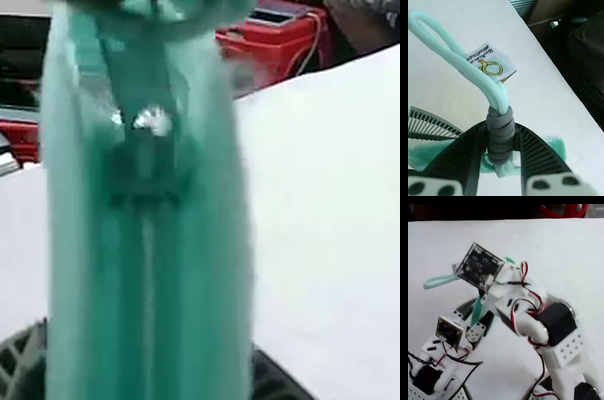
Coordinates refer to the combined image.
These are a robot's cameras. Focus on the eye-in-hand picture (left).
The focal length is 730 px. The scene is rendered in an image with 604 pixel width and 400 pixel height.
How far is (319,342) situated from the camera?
38.7 cm

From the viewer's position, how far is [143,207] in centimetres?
8.4

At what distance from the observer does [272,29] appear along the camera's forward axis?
81.34 inches

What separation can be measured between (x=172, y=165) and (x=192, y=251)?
1.2cm

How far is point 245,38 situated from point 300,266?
1.72m

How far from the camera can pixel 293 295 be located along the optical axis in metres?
0.42

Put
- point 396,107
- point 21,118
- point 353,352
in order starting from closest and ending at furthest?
point 353,352 < point 396,107 < point 21,118

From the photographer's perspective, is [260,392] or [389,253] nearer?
[260,392]

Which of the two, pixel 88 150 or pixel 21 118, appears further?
pixel 21 118

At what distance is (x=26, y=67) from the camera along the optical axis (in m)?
1.52

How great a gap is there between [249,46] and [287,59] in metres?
0.11

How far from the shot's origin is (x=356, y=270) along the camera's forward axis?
1.444 ft

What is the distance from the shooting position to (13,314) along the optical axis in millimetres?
399

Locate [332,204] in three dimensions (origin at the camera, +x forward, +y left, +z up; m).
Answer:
(0.505, -0.087, -0.003)

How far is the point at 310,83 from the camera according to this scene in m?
0.69

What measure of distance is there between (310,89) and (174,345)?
61.3 centimetres

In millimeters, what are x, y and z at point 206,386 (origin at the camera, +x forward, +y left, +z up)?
(85, -1, -21)
